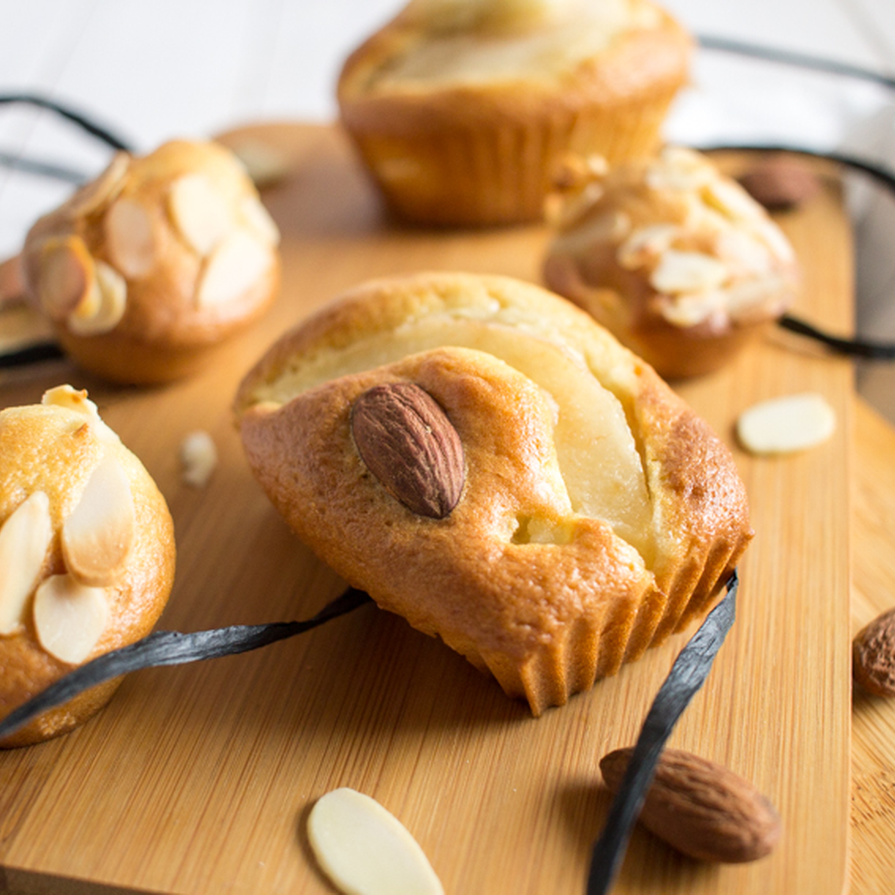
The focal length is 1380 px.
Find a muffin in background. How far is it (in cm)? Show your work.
Location: (153, 261)
Edges: (52, 327), (258, 194)
Size in pixels = √((258 − 52)² + (327 − 194)²) = 245 px
Actual size ≈ 4.1 cm
Distance = focal length × actual size ÷ size in pixels = 1380 × 4.1 ÷ 245 = 23.1 cm
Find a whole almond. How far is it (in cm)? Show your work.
Location: (701, 807)
Edges: (602, 760), (775, 843)
Size in pixels = √((775 − 602)² + (843 − 760)²) = 192 px
Actual size ≈ 2.3 cm
Distance = focal length × actual size ÷ size in pixels = 1380 × 2.3 ÷ 192 = 16.5 cm
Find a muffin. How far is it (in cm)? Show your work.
Location: (496, 477)
Edges: (269, 354), (718, 595)
Size in pixels = √((718 − 269)² + (595 − 354)²) = 510 px
Actual size ≈ 6.8 cm
Distance = focal length × actual size ÷ size in pixels = 1380 × 6.8 ÷ 510 = 18.4 cm
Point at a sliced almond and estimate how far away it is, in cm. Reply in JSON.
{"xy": [14, 565], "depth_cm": 17.1}
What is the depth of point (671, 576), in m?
0.179
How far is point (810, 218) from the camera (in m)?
0.287
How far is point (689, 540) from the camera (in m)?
0.180
